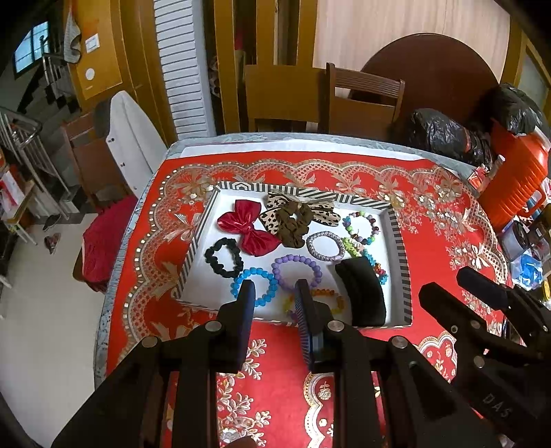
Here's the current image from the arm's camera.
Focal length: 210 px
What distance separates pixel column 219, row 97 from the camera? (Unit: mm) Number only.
977

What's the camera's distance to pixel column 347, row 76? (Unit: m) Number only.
0.664

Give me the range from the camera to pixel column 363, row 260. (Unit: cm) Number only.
29.7

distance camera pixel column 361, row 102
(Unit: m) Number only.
0.746

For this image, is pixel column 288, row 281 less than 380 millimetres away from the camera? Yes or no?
yes

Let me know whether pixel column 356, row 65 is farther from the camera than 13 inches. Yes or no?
yes

